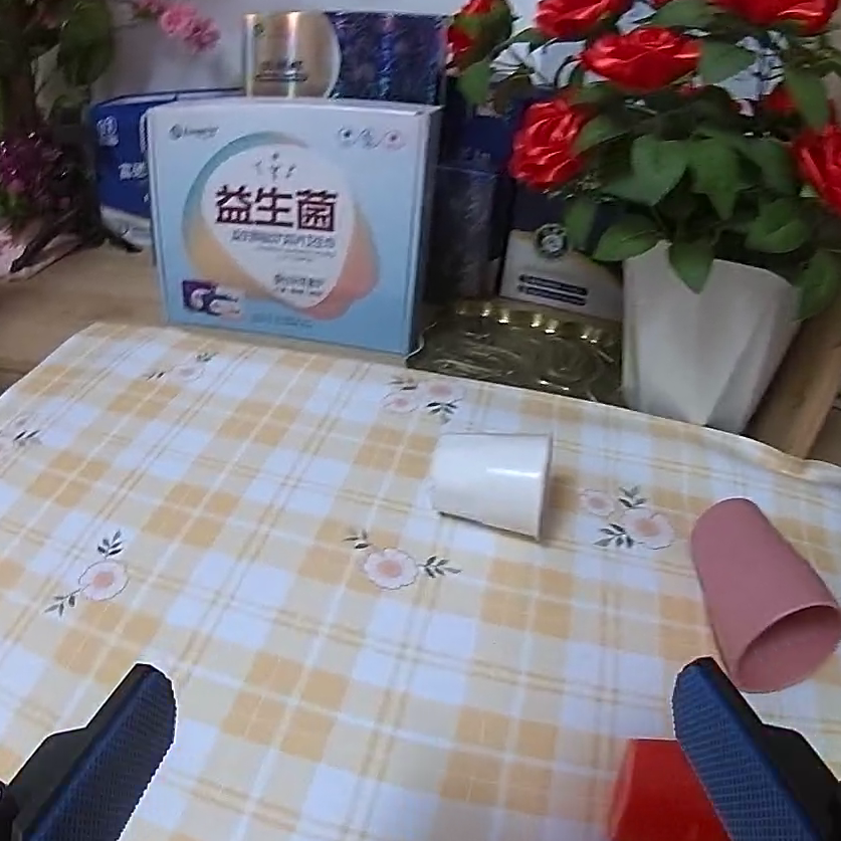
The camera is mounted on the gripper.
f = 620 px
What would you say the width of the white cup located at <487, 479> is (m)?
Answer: about 0.068 metres
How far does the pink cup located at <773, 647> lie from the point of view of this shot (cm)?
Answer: about 31.4 centimetres
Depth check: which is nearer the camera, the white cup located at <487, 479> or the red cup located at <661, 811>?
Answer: the red cup
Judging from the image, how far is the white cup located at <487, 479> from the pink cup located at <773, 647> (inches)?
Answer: about 7.9 inches
